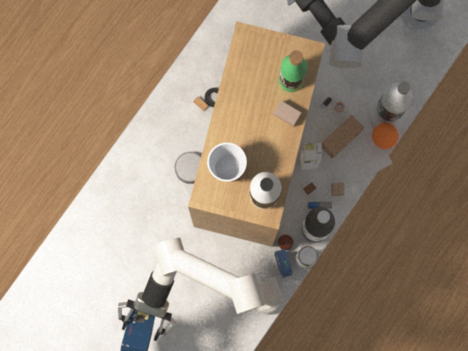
- distance from camera to the box @ (283, 263): 3.3 m.
- gripper opening for the cup: 0.1 m.
- 3D dist the bottle @ (318, 224) to the box @ (283, 263): 0.2 m.
